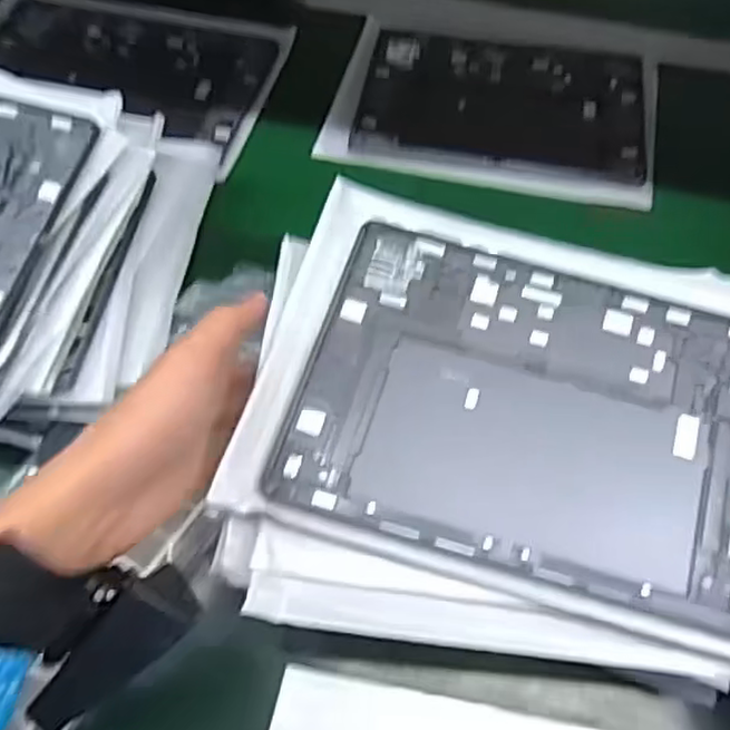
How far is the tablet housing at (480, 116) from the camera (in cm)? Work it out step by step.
Endpoints: (359, 92), (648, 129)
Actual span ~ 26.7 cm
Span in pixels = sqrt((648 - 359)**2 + (129 - 92)**2) = 291 px
Focal length ~ 730 px
Distance = focal length * actual span / span in pixels = 730 * 26.7 / 291 = 67.0 cm
